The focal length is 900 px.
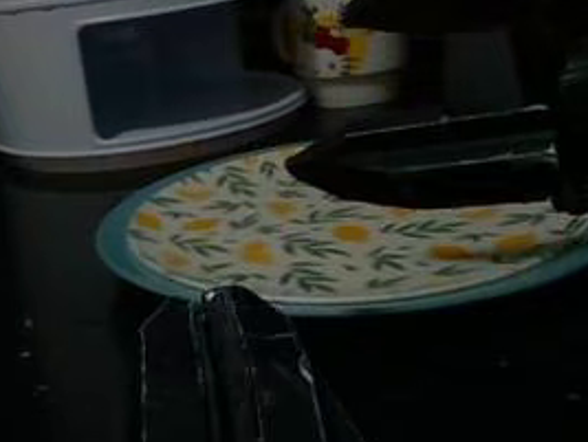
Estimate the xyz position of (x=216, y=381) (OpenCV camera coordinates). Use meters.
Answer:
(-0.007, 0.015, 0.085)

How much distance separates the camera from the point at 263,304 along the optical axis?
0.095 m

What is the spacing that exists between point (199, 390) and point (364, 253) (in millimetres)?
280

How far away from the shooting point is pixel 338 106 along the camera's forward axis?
0.652 meters

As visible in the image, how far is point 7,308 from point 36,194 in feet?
0.569

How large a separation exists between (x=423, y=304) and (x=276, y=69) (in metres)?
0.453

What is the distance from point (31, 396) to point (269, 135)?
0.338 m

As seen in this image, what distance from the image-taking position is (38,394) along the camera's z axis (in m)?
0.293

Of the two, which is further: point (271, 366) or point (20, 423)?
point (20, 423)

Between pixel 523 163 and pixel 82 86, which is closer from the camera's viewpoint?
pixel 523 163

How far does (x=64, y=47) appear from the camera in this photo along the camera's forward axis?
534 millimetres

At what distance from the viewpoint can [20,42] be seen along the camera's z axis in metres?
0.543

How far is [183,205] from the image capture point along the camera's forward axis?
1.411 feet

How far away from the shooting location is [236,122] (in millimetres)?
581

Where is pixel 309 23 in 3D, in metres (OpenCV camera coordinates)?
(0.010, -0.141, 0.638)

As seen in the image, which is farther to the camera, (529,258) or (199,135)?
(199,135)

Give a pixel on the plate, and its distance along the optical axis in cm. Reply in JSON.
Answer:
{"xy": [355, 253], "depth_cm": 36.1}

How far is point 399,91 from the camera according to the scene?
66.8cm
